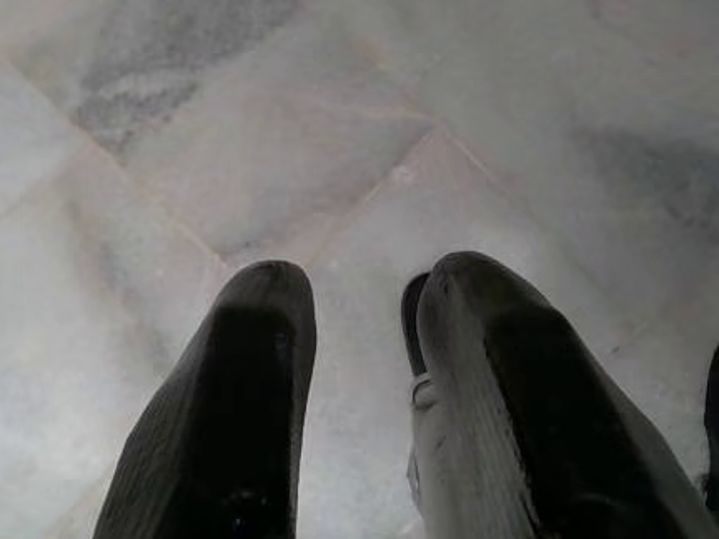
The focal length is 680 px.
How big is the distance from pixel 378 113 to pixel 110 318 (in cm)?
34.9

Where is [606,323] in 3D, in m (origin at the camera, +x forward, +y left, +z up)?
(0.676, -0.240, -0.052)

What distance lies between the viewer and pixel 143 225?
0.692 m

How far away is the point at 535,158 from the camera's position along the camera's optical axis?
26.69 inches

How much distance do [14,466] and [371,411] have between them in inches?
15.06

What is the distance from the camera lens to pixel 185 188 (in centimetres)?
69.0

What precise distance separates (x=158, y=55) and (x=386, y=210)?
0.954 feet

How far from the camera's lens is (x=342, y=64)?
26.90 inches

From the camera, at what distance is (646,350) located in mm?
676

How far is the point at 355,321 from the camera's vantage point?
68.2 cm

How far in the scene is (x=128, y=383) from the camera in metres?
0.693

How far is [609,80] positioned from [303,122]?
1.011 ft

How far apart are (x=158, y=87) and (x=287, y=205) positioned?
18.6 centimetres

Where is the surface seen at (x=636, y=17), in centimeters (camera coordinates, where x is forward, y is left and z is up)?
(67.7, -27.6, 25.2)

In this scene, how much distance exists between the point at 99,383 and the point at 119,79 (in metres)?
0.322

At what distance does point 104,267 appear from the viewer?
69.4 centimetres

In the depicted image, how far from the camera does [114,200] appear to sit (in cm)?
69.3

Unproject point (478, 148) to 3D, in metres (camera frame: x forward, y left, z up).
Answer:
(0.679, -0.118, 0.121)
